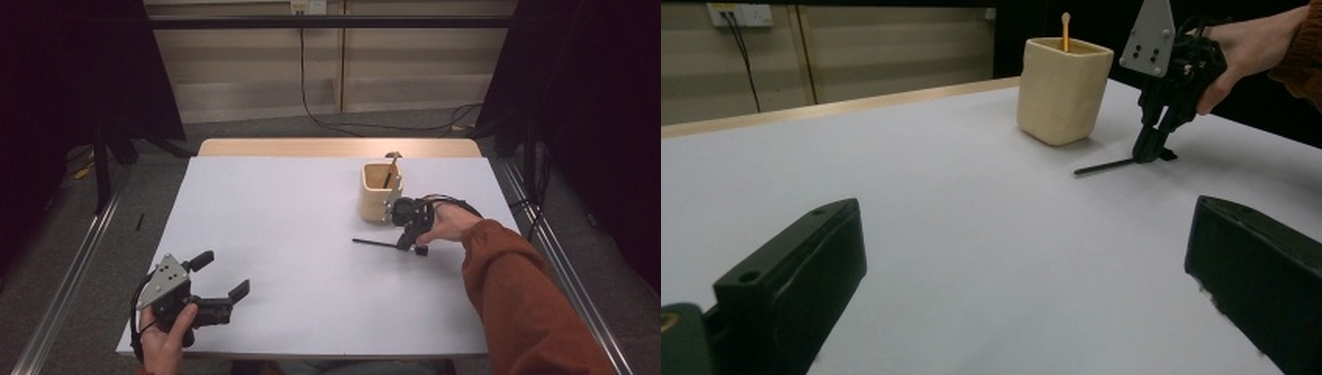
Straight-line distance, the thin black rod @ [1102, 166] to the beige cup @ [1062, 89]: ten centimetres.
Taking depth into account, point [810, 82] and the wooden stick @ [1065, 30] are one hundred twenty-nine centimetres apart.
The distance separating point [1136, 126] and point [1142, 252] is roughly twenty-eight centimetres.
From where the picture was taken, the wooden stick @ [1065, 30] is about forty-two centimetres away.
The depth of the thin black rod @ [1102, 166] exceeds that of point [1142, 252] by eleven centimetres.
Between point [746, 191] and point [892, 126], the distance is eighteen centimetres.
The beige cup @ [1062, 89] appears at a camera distance of thirty-seven centimetres.
